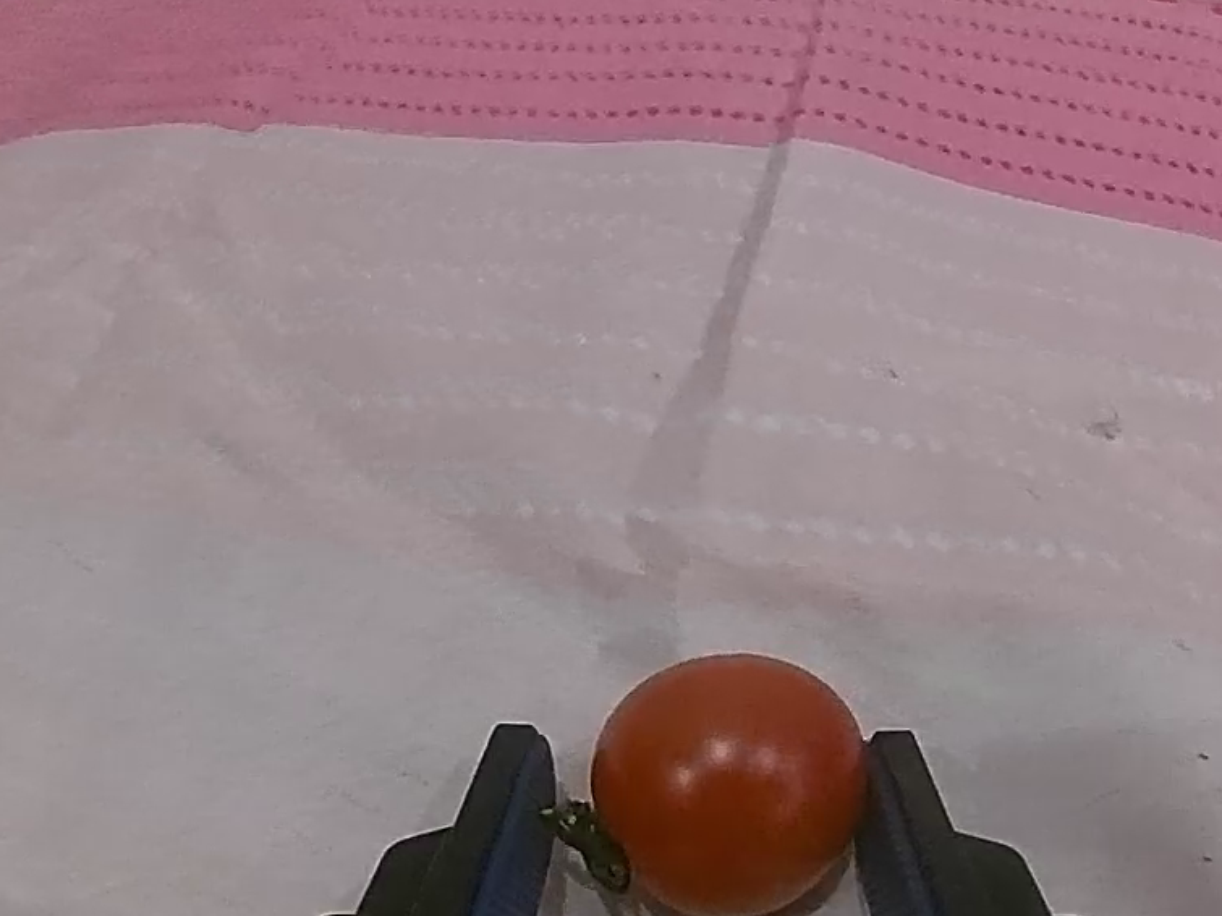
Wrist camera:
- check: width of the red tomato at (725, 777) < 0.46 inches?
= no
